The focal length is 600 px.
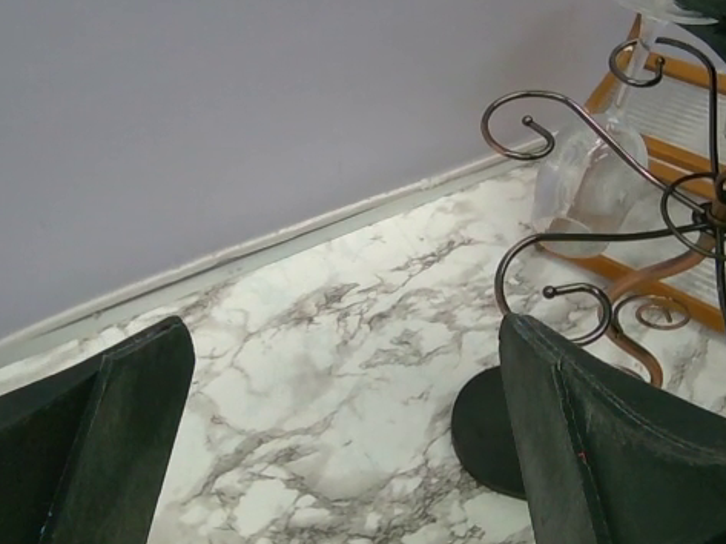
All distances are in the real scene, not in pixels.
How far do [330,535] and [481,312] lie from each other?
10.42 inches

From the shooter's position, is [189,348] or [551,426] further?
[189,348]

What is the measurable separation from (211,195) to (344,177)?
0.512ft

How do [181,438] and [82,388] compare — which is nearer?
[82,388]

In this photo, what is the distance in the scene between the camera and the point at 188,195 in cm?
62.9

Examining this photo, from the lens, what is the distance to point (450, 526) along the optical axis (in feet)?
1.694

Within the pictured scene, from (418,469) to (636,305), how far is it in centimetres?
28.9

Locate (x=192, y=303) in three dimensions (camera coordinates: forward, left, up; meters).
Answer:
(0.668, 0.188, -0.034)

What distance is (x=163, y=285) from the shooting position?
0.687 metres

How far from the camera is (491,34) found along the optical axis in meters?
0.633

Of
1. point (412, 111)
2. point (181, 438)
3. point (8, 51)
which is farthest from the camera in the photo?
point (412, 111)

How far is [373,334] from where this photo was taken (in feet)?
2.068

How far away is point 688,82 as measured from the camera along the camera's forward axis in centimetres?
60.5

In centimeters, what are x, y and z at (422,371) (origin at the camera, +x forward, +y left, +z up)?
(60.1, -6.0, -9.8)

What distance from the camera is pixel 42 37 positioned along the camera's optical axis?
0.456 metres

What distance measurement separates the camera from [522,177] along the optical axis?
2.446ft

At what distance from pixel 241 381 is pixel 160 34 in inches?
13.00

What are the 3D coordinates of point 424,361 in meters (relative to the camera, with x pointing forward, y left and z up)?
(0.608, -0.062, -0.090)

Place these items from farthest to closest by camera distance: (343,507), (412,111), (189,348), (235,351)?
(412,111) → (235,351) → (343,507) → (189,348)

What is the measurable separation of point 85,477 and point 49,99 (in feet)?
1.590

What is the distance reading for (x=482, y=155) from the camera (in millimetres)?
771

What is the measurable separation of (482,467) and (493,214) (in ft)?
1.013

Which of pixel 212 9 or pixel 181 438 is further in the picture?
pixel 181 438
